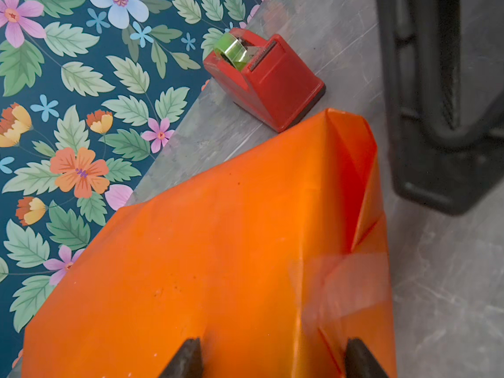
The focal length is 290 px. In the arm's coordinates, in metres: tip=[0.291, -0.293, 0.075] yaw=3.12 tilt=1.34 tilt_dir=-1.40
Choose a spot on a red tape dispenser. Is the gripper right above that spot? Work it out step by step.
Red tape dispenser: at (267, 76)
Spot straight below the gripper: (272, 358)
Offset right in the image: about -0.010 m
Offset up in the image: about 0.213 m
Image right, in the arm's axes = (cos(yaw), sin(yaw)) = (cos(3.12), sin(3.12)) = (-1.000, 0.022)
Image up, in the arm's axes = (-sin(yaw), cos(yaw)) = (-0.022, -1.000)
Move = offset right * image right + offset up * image up = -0.010 * (-1.000, 0.022) + 0.213 * (-0.022, -1.000) = (0.005, -0.213) m
Target = tip + move = (0.291, -0.293) + (0.005, -0.213) = (0.296, -0.506) m
Length of the move = sqrt(0.005^2 + (-0.213)^2) = 0.213 m
Lined up (within 0.02 m)? 0.213 >= 0.02, so no
